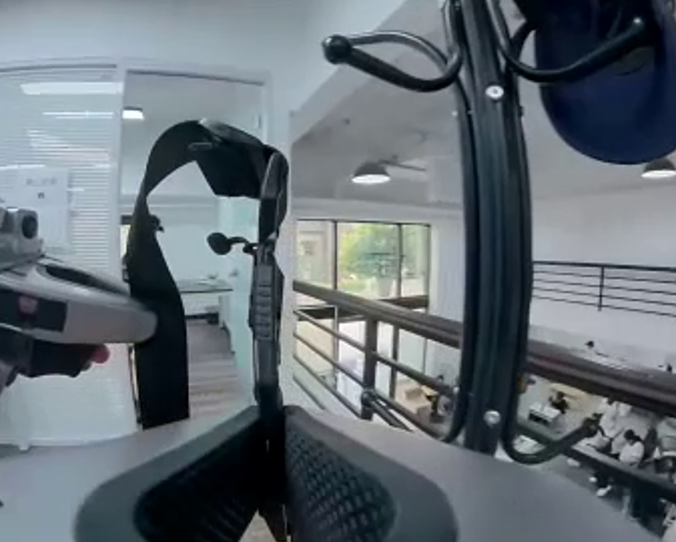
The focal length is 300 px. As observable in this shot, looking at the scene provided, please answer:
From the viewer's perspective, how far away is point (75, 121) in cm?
122.9

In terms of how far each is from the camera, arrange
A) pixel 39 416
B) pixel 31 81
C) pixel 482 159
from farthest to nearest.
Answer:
pixel 39 416
pixel 31 81
pixel 482 159

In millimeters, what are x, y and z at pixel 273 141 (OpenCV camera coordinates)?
(-387, -824, 1801)

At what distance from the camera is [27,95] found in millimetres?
1040

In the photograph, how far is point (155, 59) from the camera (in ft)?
4.59

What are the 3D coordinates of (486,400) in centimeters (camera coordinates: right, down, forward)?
(11.9, 10.0, 22.6)

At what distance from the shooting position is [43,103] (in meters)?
1.11

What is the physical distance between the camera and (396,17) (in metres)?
0.99

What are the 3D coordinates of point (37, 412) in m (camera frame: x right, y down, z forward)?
(-1.836, 0.924, 1.230)

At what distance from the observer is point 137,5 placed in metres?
1.28

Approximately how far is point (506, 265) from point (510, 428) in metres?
0.13

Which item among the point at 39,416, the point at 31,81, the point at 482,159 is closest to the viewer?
the point at 482,159

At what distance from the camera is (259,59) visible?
171.4cm

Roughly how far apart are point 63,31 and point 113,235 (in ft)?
4.55

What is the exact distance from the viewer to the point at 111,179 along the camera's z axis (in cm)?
137.7

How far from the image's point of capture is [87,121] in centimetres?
126.7

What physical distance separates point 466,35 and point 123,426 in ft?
7.61

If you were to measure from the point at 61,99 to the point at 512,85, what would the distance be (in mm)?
2136

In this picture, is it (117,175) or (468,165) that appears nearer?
(468,165)

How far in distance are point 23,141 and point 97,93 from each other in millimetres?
528

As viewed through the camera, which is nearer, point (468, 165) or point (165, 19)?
point (468, 165)

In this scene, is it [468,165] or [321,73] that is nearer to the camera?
[468,165]

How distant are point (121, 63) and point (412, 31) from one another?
5.313 ft
